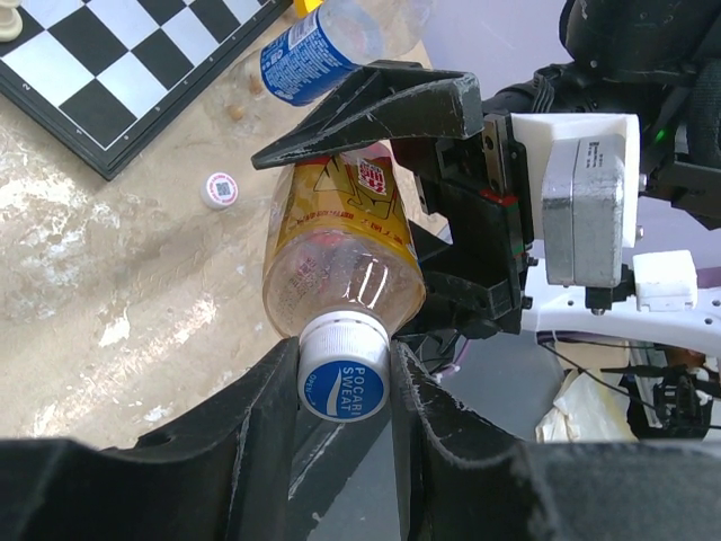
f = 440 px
Would a ruler show the bottle at (x=344, y=286) as wider than 1 in? Return a boolean. true
how far the bottle at (x=344, y=286) from the white cap at (x=344, y=374) 1.6 in
Estimate depth: the white cap at (x=344, y=374). 5.2 in
